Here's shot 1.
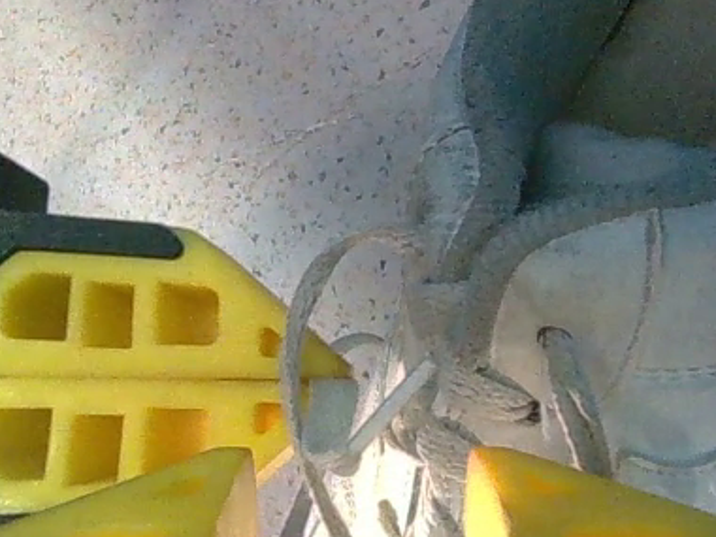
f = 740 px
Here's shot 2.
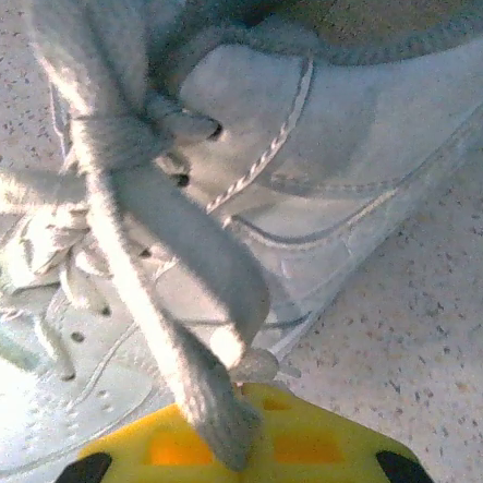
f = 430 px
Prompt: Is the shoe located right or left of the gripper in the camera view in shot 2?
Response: Right

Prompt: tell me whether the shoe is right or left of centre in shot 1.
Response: Right

